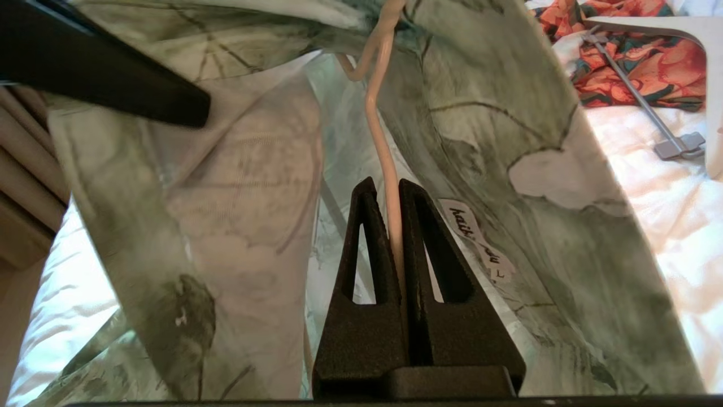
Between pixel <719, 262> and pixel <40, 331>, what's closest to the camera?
Pixel <719, 262>.

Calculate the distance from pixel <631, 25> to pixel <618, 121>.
About 211 mm.

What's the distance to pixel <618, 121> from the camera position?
About 532 mm.

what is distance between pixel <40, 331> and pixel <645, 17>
About 1014 mm.

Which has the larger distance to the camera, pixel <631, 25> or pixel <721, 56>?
Pixel <631, 25>.

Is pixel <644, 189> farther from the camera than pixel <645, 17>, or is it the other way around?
Pixel <645, 17>.

